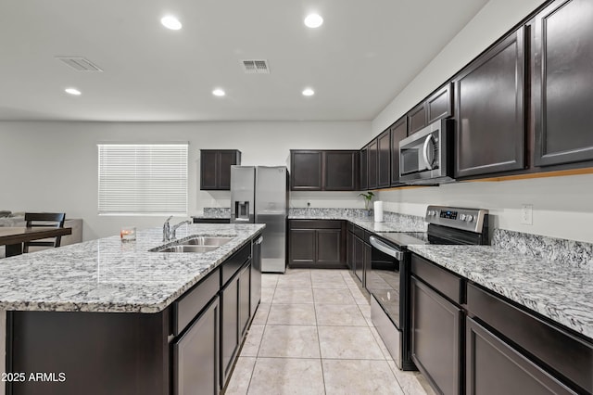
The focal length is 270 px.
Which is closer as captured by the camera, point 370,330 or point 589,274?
point 589,274

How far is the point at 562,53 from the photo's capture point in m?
1.11

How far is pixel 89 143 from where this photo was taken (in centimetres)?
543

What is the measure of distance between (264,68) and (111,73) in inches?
74.2

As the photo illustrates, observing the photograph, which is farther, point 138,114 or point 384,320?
point 138,114

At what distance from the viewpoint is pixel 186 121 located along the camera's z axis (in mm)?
5332

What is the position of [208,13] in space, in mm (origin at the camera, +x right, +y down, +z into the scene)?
(-713, -1497, 2219)

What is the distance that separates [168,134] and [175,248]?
4.06m

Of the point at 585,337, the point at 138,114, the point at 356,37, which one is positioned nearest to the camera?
the point at 585,337

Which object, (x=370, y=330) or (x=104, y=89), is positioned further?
(x=104, y=89)

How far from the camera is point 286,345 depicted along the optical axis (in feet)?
7.59

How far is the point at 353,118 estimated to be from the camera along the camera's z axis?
16.7 ft

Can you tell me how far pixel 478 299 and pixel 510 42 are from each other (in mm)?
1282

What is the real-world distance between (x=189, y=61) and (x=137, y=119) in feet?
9.49

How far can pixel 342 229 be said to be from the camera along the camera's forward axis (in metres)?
4.62

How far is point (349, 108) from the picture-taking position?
4.51 meters

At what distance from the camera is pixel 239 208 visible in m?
4.67

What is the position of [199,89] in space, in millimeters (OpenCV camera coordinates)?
(-1339, -1493, 3770)

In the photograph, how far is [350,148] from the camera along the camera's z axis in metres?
5.29

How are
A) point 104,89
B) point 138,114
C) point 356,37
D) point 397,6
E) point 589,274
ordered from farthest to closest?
1. point 138,114
2. point 104,89
3. point 356,37
4. point 397,6
5. point 589,274

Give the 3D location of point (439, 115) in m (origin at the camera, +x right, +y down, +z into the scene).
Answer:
(1.09, -0.63, 2.08)

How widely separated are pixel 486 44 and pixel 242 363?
306 cm

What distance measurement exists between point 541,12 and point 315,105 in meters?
3.32
